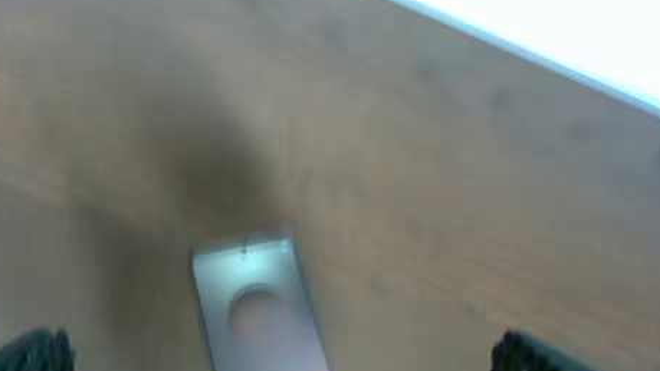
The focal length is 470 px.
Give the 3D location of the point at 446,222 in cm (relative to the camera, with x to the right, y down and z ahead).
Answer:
(10.1, 3.2, 42.1)

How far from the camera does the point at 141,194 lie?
316 millimetres

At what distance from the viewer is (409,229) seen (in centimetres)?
40.1

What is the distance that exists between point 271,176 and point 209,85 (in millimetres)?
93

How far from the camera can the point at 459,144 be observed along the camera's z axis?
472mm

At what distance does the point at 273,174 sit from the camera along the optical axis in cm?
36.9

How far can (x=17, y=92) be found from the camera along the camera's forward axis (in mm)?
309

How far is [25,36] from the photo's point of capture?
0.330 meters

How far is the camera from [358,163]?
16.11 inches

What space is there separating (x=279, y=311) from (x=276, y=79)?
0.205m

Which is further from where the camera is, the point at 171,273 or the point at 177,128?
the point at 177,128

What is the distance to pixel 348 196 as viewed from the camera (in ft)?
1.280

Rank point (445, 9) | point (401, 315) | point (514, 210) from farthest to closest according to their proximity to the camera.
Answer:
point (445, 9) > point (514, 210) > point (401, 315)

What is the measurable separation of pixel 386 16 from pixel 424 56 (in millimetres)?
61

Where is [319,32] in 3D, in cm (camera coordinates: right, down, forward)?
(-1.1, -15.0, 46.2)

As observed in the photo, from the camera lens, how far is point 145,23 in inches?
14.99

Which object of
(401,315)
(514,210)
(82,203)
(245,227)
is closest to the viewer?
(82,203)

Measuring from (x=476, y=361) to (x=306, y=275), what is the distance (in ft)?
0.493

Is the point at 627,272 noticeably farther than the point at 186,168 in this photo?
Yes

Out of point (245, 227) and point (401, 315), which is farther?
point (401, 315)

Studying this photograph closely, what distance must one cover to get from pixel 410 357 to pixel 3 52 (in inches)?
14.70

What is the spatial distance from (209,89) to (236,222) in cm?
11.7

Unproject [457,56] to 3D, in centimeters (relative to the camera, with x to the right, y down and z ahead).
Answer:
(14.0, -14.3, 53.6)
